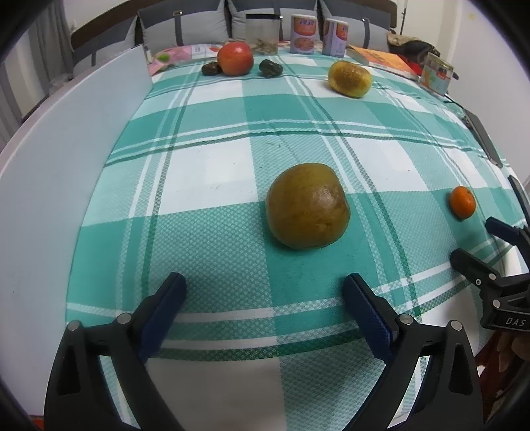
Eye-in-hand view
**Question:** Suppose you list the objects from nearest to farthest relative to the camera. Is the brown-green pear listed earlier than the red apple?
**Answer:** yes

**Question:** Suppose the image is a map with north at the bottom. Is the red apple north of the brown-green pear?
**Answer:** no

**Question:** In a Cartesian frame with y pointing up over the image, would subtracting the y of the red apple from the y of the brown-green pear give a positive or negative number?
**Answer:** negative

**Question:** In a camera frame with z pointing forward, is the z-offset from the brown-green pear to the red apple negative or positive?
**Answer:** positive

